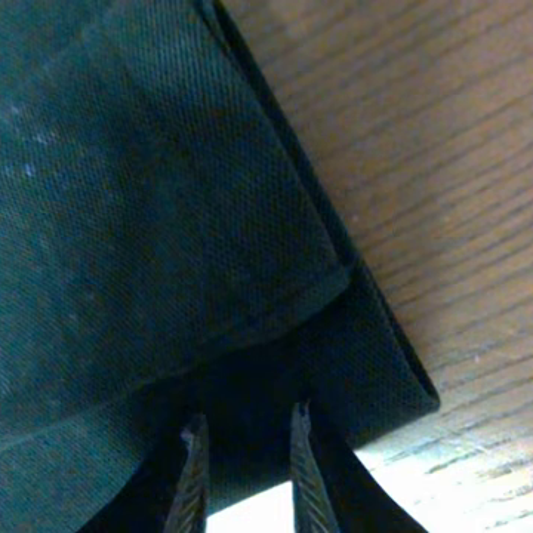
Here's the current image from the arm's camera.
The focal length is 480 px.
**The navy cloth @ x=74, y=273 is on the left or the right of the end effector?**
Left.

**Along the gripper's pointing direction, how far is the fingertip plane from the navy cloth @ x=74, y=273?**
The navy cloth @ x=74, y=273 is 2.2 centimeters ahead.

**As viewed from the wrist camera, by how much is the navy cloth @ x=74, y=273 above or below the gripper's line?**
Move 2.6 centimeters up.

